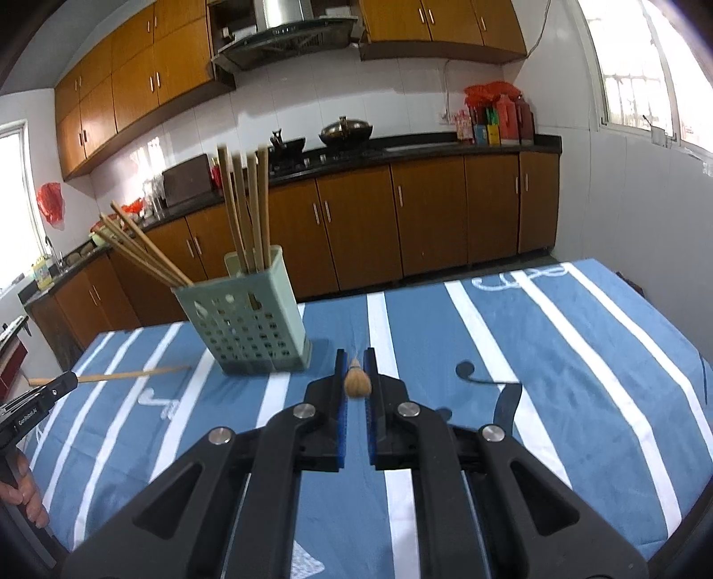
1. Find the distance between pixel 237,284 and the camera.
Options: 25.8 cm | 37.4 cm
25.8 cm
2. Say which is nearer to the lens: pixel 541,175 or pixel 497,416.
Options: pixel 497,416 | pixel 541,175
pixel 497,416
3. Could you tell me how far apart pixel 368,290 and pixel 145,276 really are?
Options: 238.1 cm | 147.1 cm | 385.4 cm | 623.8 cm
147.1 cm
4. Depth to pixel 145,276, please.
Options: 234.1 cm | 50.4 cm | 84.1 cm | 140.3 cm
140.3 cm
5. what depth is pixel 585,356 at
Options: 11.8 cm | 51.2 cm | 24.6 cm | 106.7 cm
24.6 cm
6. Which is further into the scene, pixel 277,320 or pixel 368,290?
Options: pixel 277,320 | pixel 368,290
pixel 368,290
